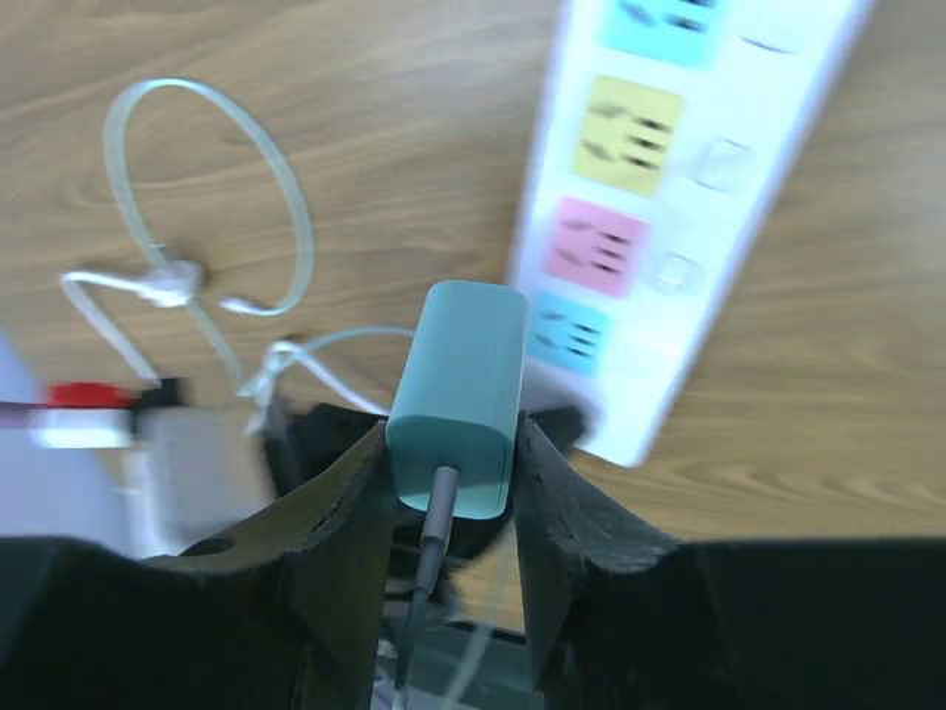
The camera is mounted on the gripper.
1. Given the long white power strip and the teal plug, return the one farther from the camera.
The long white power strip
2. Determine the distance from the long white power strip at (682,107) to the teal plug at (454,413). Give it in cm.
12.3 centimetres
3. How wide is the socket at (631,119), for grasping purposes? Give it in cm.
2.8 centimetres
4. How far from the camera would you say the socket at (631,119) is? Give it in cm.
18.5 centimetres
